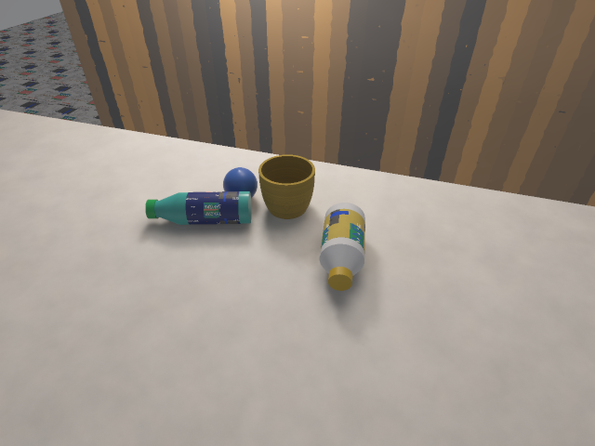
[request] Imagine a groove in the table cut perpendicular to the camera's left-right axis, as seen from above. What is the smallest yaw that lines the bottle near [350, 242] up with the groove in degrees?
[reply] 8
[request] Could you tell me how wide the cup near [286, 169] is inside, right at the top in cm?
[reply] 7.8
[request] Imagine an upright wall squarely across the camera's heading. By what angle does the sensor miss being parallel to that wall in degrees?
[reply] 40
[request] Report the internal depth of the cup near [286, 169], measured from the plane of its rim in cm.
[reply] 7.0
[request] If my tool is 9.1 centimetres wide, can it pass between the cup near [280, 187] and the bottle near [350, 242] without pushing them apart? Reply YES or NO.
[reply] NO.
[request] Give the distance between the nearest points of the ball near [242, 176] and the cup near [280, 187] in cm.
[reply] 1.2
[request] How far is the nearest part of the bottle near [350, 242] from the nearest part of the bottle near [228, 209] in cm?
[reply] 11.3
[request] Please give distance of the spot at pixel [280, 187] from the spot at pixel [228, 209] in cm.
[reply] 8.5
